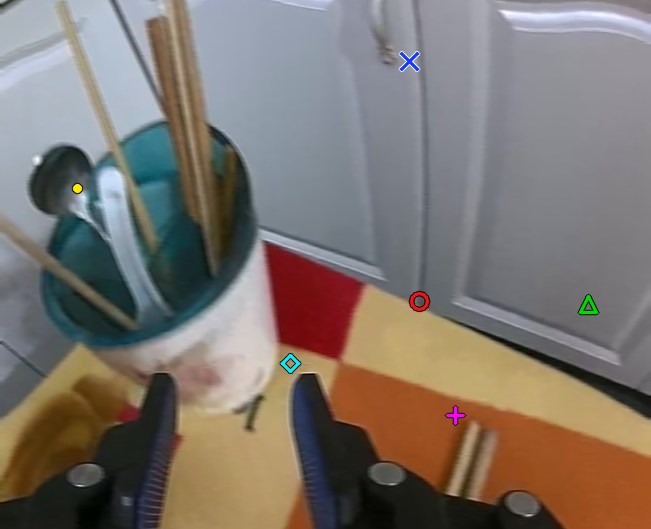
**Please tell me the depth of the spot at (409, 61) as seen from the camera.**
0.454 m

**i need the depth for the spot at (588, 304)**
0.586 m

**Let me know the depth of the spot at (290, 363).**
0.288 m

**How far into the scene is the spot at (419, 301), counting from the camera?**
0.804 m

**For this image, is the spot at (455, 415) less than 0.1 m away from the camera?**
No

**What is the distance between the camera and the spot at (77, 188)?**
0.220 m

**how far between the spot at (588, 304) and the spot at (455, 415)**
0.458 m

